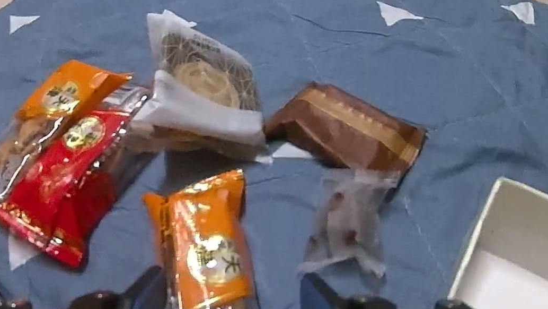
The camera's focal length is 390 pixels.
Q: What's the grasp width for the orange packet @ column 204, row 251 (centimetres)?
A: Something like 4.0 cm.
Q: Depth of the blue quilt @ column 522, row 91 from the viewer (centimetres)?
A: It's 22.1 cm away.
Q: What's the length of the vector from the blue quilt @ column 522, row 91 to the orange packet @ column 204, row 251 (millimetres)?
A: It's about 244 mm.
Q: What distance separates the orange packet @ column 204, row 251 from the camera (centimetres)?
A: It's roughly 17.3 cm from the lens.
